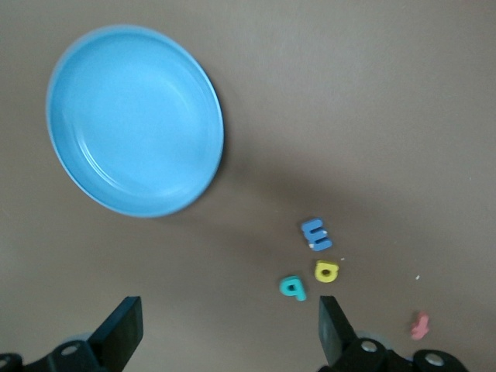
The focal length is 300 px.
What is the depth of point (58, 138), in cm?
33.3
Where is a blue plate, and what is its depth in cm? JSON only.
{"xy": [135, 116], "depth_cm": 33.3}
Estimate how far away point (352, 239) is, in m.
0.346
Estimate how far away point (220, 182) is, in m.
0.348
